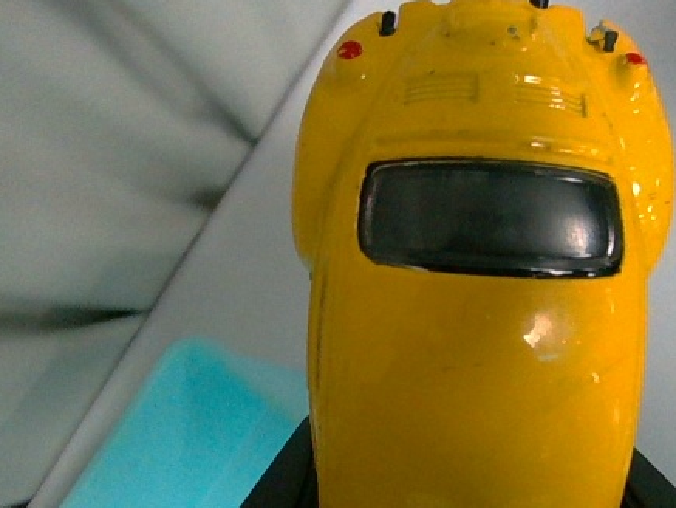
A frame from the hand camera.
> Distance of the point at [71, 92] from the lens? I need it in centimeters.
23.4cm
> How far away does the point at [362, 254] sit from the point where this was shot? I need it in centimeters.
6.6cm
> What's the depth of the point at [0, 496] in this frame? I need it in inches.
12.7in
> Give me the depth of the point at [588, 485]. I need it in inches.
2.5in
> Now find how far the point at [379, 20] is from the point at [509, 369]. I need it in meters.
0.045m
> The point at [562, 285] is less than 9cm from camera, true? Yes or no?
yes
